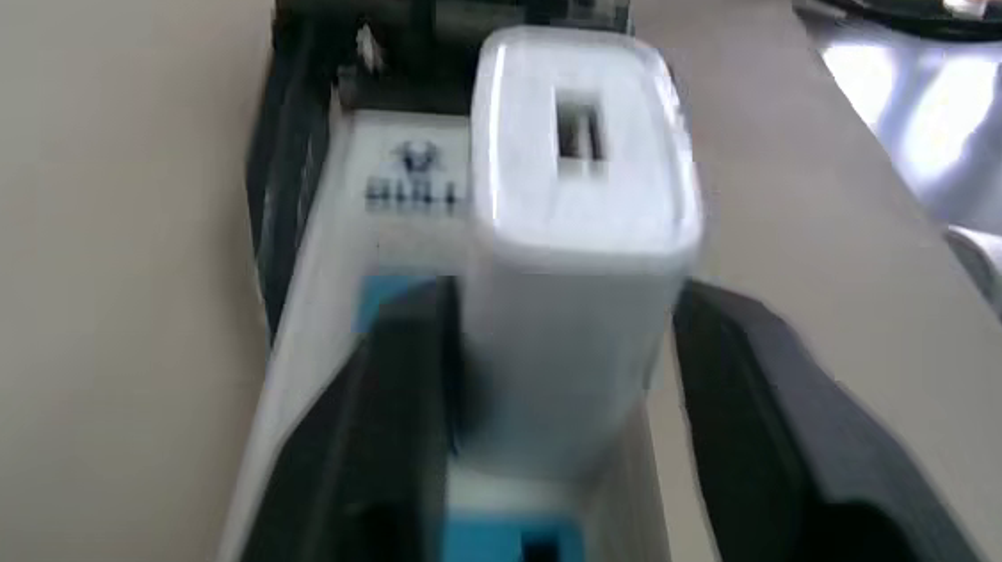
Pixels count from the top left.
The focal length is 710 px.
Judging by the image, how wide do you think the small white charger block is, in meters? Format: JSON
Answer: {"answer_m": 0.024}
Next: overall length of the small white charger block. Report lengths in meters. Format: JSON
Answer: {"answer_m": 0.061}
